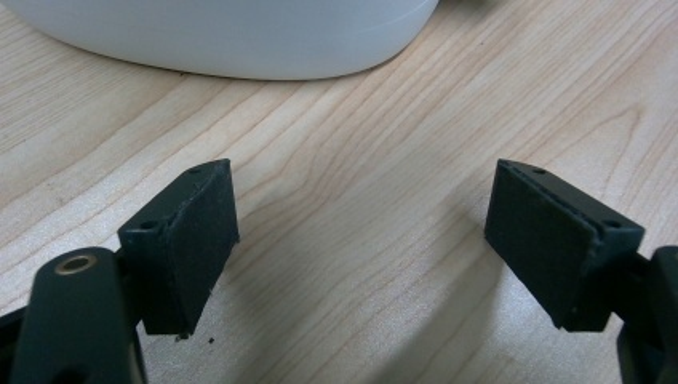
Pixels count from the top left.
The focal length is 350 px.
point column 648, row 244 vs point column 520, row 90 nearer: Point column 648, row 244
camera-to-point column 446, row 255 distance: 0.099 m
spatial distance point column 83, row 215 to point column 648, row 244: 0.167 m
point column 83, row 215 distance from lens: 0.102 m
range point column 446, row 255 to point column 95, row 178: 0.109 m
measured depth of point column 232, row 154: 0.111 m
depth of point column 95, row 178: 0.107 m
